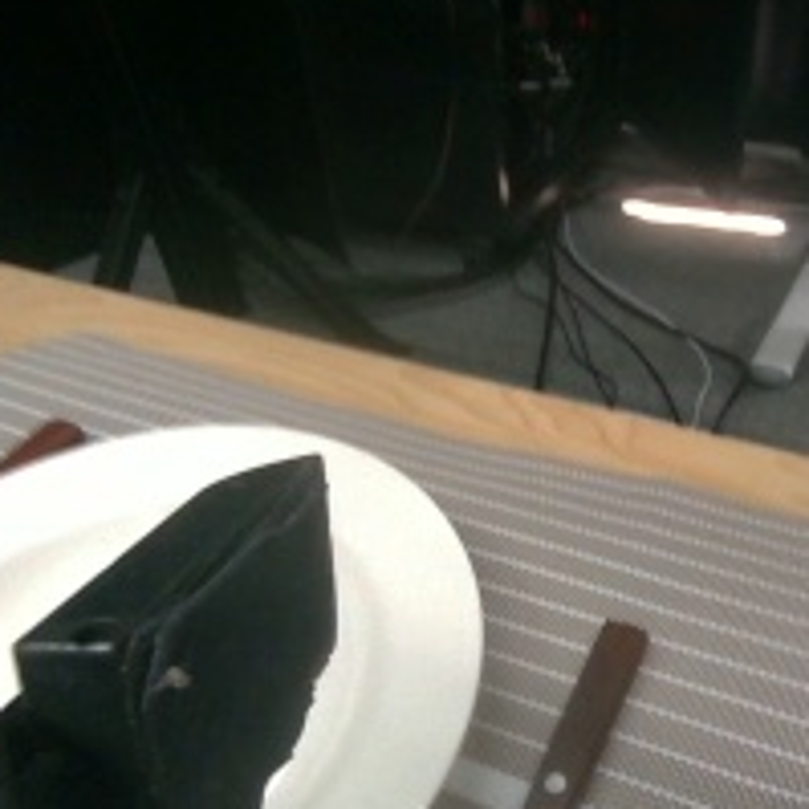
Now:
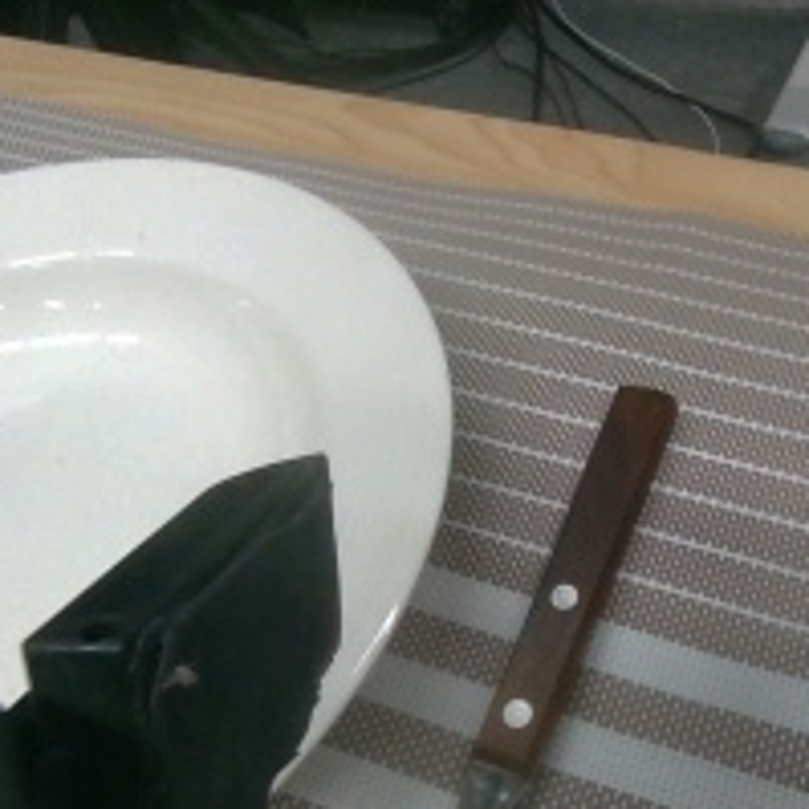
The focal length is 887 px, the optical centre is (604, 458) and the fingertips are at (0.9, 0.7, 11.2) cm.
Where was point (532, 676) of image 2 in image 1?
out of view
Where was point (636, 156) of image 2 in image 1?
[629, 428]
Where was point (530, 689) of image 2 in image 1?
out of view
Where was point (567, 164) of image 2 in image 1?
[574, 431]
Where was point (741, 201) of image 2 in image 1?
[711, 469]
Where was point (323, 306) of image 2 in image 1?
[388, 548]
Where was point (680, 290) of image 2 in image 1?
[657, 544]
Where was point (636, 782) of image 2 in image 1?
out of view
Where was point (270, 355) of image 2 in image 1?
[344, 581]
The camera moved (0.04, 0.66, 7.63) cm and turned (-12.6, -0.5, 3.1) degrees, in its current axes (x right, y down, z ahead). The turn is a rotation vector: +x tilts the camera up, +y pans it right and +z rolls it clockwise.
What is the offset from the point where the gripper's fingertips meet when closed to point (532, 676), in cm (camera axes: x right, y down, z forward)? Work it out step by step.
Match in image 1: out of view, so can't triangulate
Estimated depth ≈ 18.0 cm
Right of the camera = (x − centre x) × depth / focal length = (532 − 604) × 18.0 / 887 = -1.5 cm
Down from the camera = (y − centre y) × depth / focal length = (676 − 458) × 18.0 / 887 = 4.4 cm
From the fingertips = (right, down, depth) − fingertips = (-1.5, 4.4, 18.0) − (0.9, 0.7, 11.2) = (-2.4, 3.7, 6.8) cm
Is that point where the fingertips would close? no
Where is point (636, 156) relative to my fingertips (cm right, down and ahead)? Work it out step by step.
Match in image 1: (629, 428)
Lens distortion: small
Corrected for the turn = (629, 428) rotated by (12.6, 0.5, -3.1) degrees = (631, 226)
Shift in y = 226 − 156 = 70 px
Pixels from centre = 226 − 458 = -232 px
Depth = (focal length × move down − pixels from centre × move ahead) / shift = (887 × 0.66 − (-232) × 7.63) / 70 = (585.42 − (-1770.16)) / 70 = 2355.58 / 70 = 33.7 cm
Right of the camera = (x − centre x) × depth / focal length = (636 − 604) × 33.7 / 887 = 1.2 cm
Down from the camera = (y − centre y) × depth / focal length = (156 − 458) × 33.7 / 887 = -11.5 cm
From the fingertips = (right, down, depth) − fingertips = (1.2, -11.5, 33.7) − (0.9, 0.7, 11.2) = (0.3, -12.2, 22.5) cm
Is that point where the fingertips would close? no
